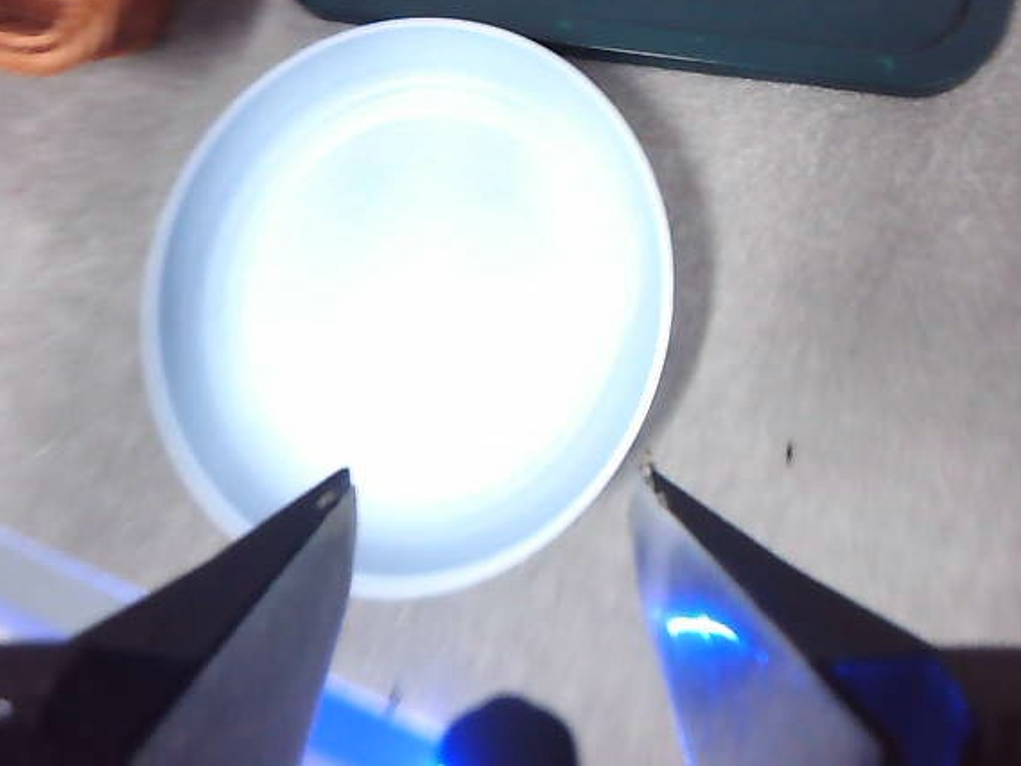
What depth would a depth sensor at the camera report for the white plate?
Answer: about 0.303 m
